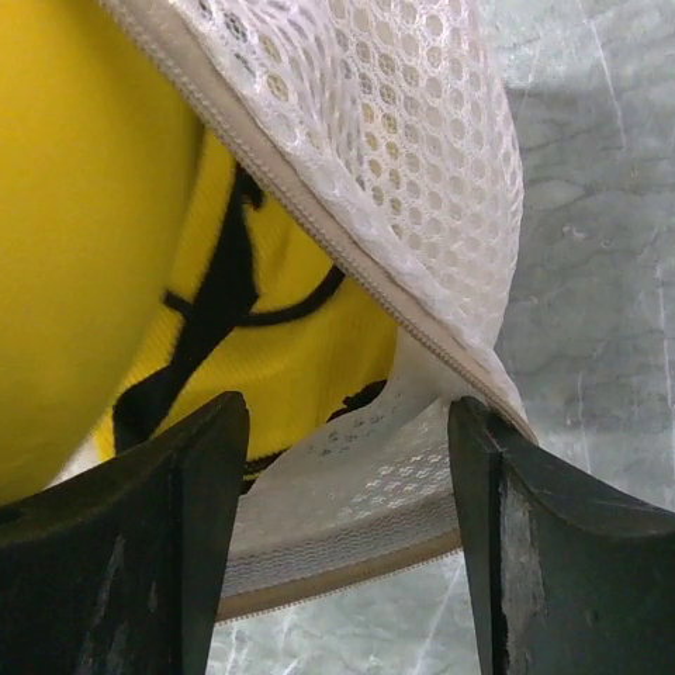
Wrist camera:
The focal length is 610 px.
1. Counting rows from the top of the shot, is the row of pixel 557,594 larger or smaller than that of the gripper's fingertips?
The row number is larger for pixel 557,594.
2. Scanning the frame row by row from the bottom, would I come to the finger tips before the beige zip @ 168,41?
Yes.
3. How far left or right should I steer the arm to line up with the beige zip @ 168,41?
Taken left-right from the claw, the beige zip @ 168,41 is located 0.021 m left.
